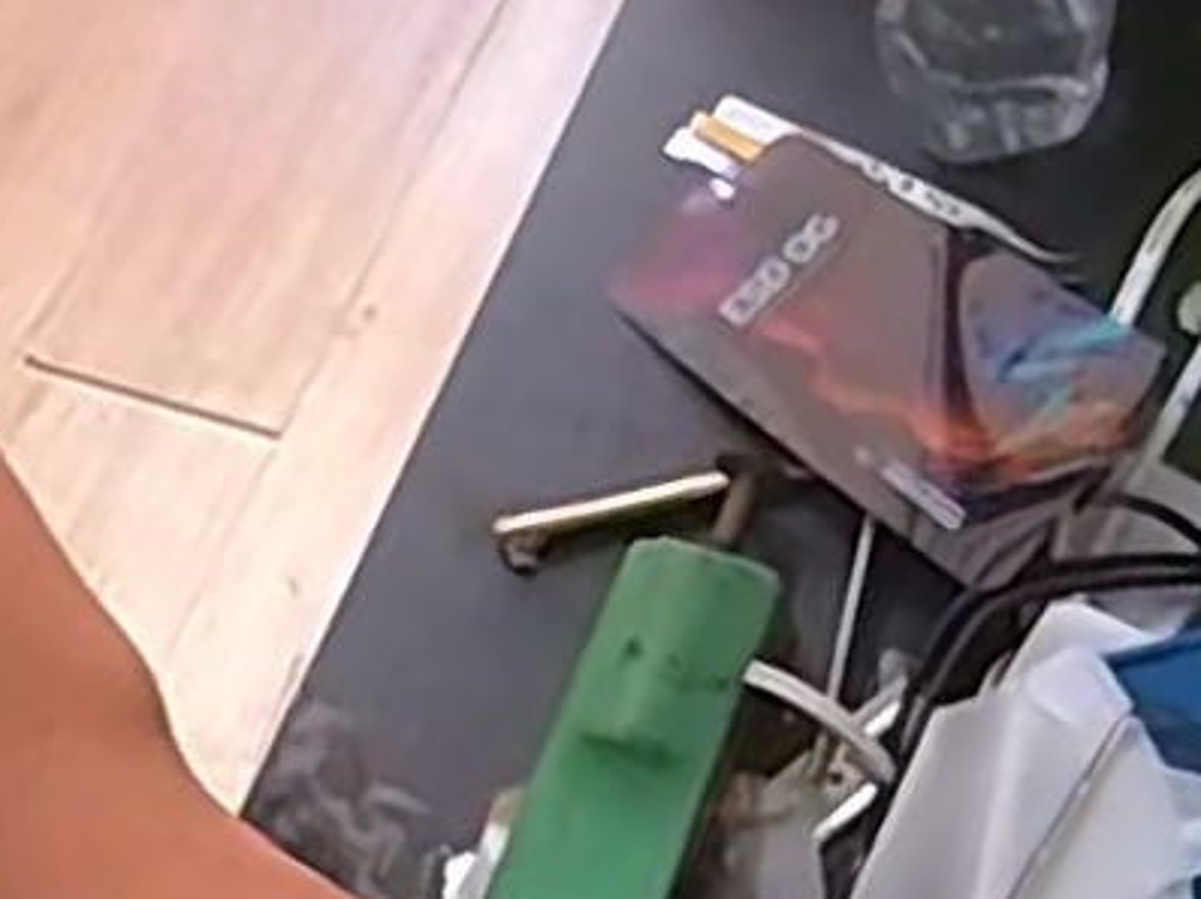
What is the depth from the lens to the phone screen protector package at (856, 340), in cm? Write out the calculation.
Edge pixels: (668, 149), (1114, 464)
Actual size across the view ≈ 14.6 cm
Apparent size = √((1114 − 668)² + (464 − 149)²) = 546 px
Focal length ≈ 2110 px
Depth = focal length × actual size / apparent size = 2110 × 14.6 / 546 = 56.4 cm
